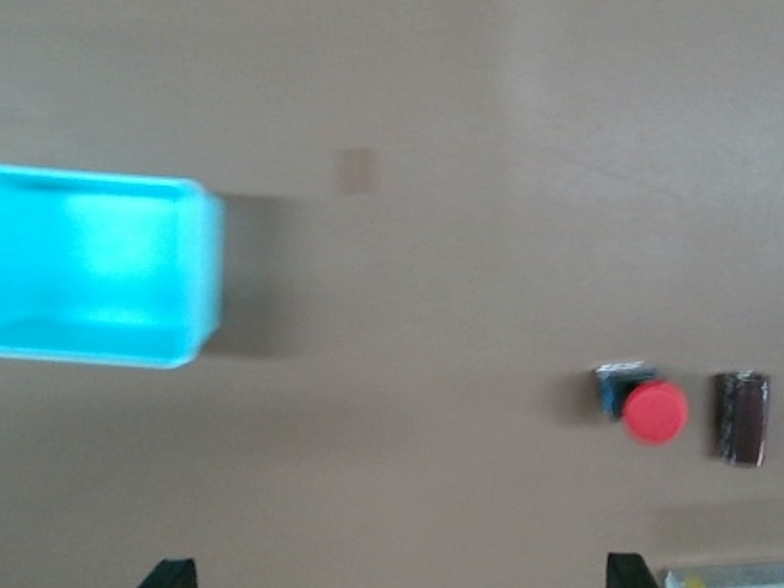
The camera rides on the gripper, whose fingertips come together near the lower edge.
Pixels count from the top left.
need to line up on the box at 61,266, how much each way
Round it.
0.25 meters to the left, then 0.07 meters up
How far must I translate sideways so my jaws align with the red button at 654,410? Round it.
0.13 meters to the right
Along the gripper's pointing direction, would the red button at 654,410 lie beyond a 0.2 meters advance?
yes
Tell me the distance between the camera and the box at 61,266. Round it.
0.46 meters
